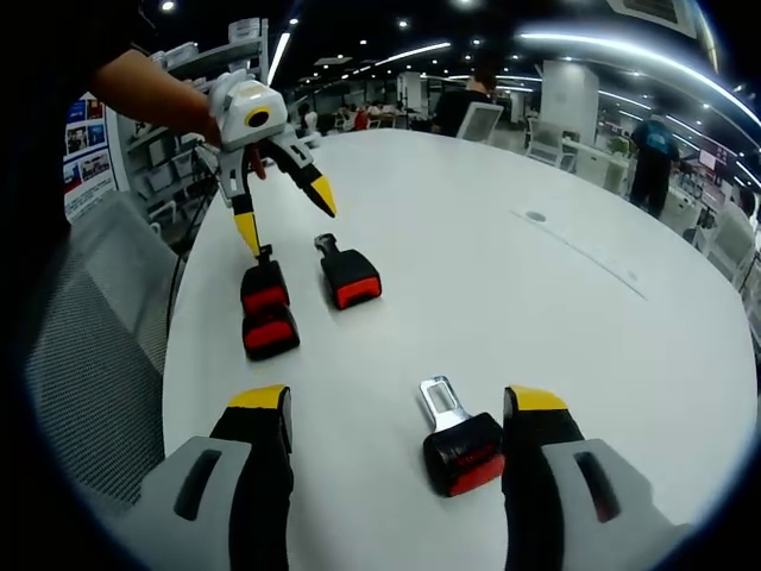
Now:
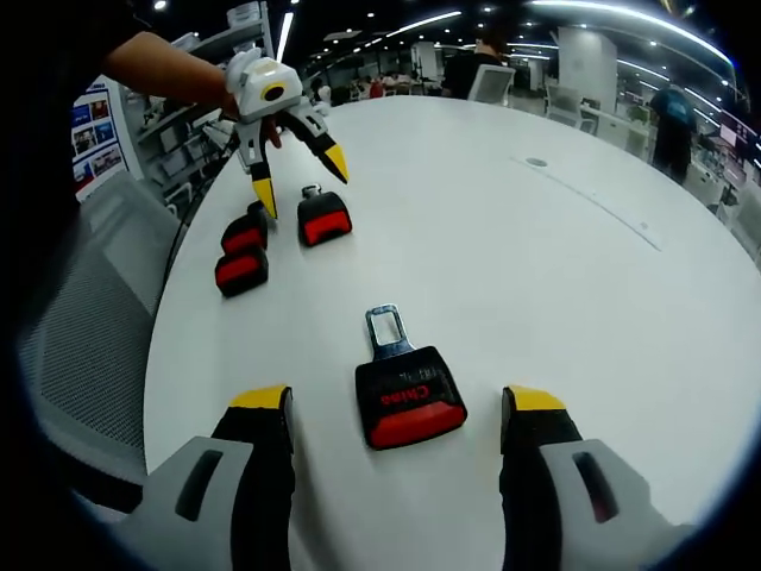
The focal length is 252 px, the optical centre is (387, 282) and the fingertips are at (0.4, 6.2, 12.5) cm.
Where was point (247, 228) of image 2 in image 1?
[270, 286]
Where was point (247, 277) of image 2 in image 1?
[280, 342]
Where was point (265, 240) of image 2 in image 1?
[287, 298]
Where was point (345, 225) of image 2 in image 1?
[374, 288]
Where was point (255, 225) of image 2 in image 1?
[276, 281]
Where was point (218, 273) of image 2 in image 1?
[246, 336]
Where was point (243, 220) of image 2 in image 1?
[257, 272]
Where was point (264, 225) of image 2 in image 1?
[282, 280]
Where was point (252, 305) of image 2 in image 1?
[287, 371]
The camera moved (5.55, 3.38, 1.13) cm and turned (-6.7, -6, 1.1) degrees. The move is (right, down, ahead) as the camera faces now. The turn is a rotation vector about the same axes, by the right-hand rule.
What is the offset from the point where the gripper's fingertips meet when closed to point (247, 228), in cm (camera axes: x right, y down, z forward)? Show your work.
Same point in image 1: (270, 286)
Lens distortion: too large to triangulate
Depth by eye ≈ 23.4 cm
Right of the camera ≈ -14.8 cm
Down from the camera ≈ -5.7 cm
Offset = (right, down, depth) - fingertips = (-14.8, -5.7, 23.4) - (0.4, 6.2, 12.5) = (-15.2, -11.9, 10.9) cm
Between the fingers? no
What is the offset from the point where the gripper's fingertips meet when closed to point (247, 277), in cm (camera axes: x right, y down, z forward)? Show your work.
Same point in image 1: (280, 342)
Lens distortion: too large to triangulate
Depth by eye ≈ 20.2 cm
Right of the camera ≈ -12.5 cm
Down from the camera ≈ -0.4 cm
Offset = (right, down, depth) - fingertips = (-12.5, -0.4, 20.2) - (0.4, 6.2, 12.5) = (-12.9, -6.6, 7.7) cm
Between the fingers? no
